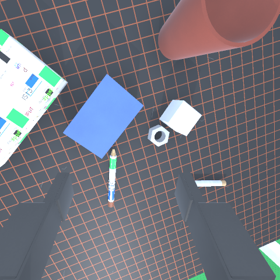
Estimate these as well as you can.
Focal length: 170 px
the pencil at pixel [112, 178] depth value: 0.24 m
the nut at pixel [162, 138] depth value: 0.25 m
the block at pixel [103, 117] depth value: 0.19 m
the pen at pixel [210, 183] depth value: 0.29 m
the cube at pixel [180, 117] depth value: 0.22 m
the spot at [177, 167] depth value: 0.27 m
